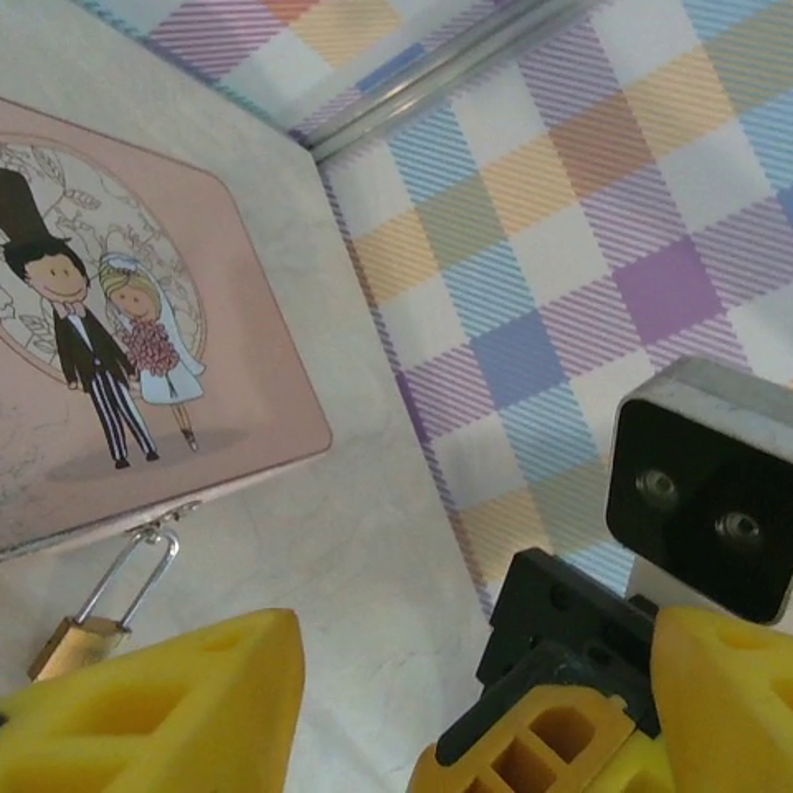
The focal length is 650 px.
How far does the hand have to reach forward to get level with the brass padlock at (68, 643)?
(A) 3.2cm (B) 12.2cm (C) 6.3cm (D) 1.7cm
B

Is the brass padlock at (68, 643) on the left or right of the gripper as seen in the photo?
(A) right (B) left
B

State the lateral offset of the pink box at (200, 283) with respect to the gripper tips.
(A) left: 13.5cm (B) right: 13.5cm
A

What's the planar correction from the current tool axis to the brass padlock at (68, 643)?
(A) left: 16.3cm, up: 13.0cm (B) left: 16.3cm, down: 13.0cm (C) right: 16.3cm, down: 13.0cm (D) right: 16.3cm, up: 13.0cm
B

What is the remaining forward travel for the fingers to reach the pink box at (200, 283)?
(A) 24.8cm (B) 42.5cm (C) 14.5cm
A

